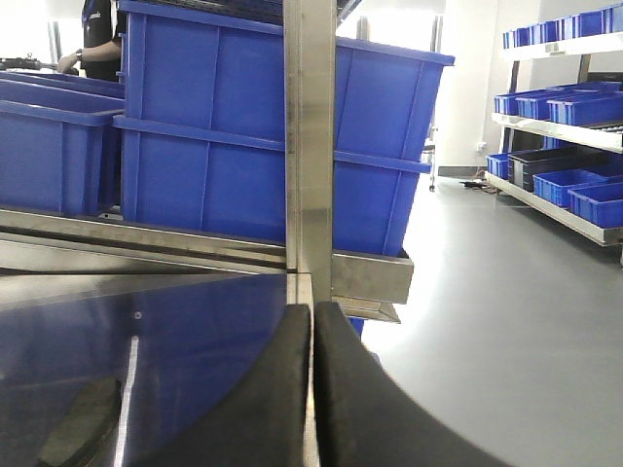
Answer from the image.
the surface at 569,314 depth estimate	2122 mm.
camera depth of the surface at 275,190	722 mm.
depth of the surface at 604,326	2025 mm.
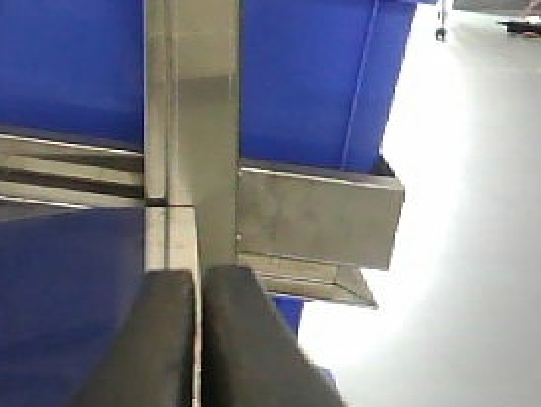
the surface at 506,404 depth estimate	1824 mm.
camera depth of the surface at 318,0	720 mm.
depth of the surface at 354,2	725 mm.
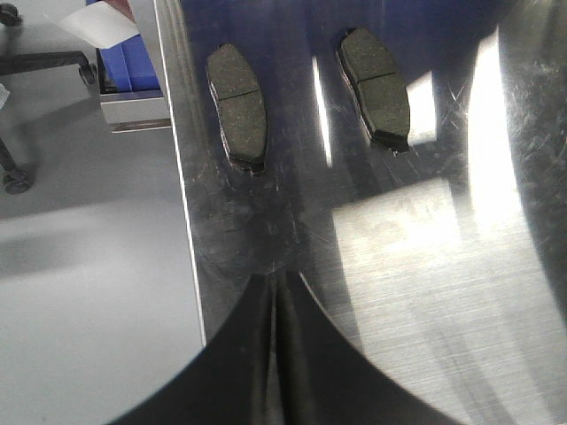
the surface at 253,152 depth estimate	300 mm.
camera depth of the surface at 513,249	292 mm.
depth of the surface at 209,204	296 mm.
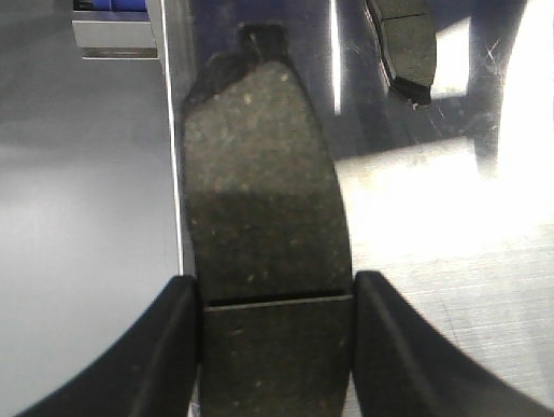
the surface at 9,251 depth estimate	1088 mm.
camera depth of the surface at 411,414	82 mm.
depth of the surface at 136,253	1112 mm.
